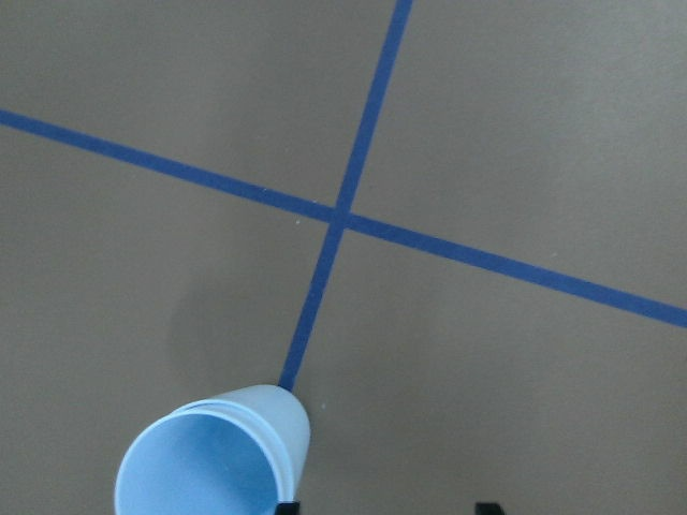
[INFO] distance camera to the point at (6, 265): 0.340 metres.
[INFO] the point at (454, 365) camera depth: 0.297 metres.
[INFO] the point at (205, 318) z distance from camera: 0.319 metres.
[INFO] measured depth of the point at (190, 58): 0.327 metres.
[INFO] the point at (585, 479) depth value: 0.285 metres.
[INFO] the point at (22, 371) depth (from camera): 0.335 metres.
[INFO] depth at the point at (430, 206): 0.303 metres.
